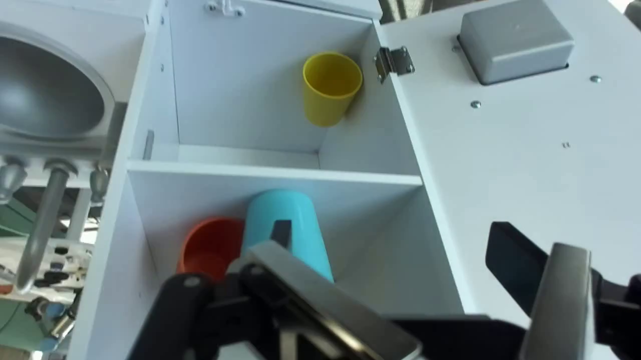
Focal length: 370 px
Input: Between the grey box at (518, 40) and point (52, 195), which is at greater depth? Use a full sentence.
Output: When the grey box at (518, 40) and point (52, 195) are compared by camera distance, the farther is point (52, 195).
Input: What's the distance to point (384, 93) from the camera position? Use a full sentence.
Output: Point (384, 93) sits 38.9 centimeters from the camera.
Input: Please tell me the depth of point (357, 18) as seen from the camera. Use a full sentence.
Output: The camera's distance to point (357, 18) comes out to 44.3 centimeters.
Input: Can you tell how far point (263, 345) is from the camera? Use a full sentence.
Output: Point (263, 345) sits 10.9 centimeters from the camera.
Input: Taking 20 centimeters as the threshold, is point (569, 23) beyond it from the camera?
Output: yep
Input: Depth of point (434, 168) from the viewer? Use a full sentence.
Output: The depth of point (434, 168) is 32.3 centimeters.
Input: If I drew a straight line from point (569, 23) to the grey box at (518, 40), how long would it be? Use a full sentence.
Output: In the real scene, point (569, 23) and the grey box at (518, 40) are separated by 9.3 centimeters, point to point.
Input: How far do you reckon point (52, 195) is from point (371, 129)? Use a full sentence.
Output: The 3D distance between point (52, 195) and point (371, 129) comes to 39.2 centimeters.
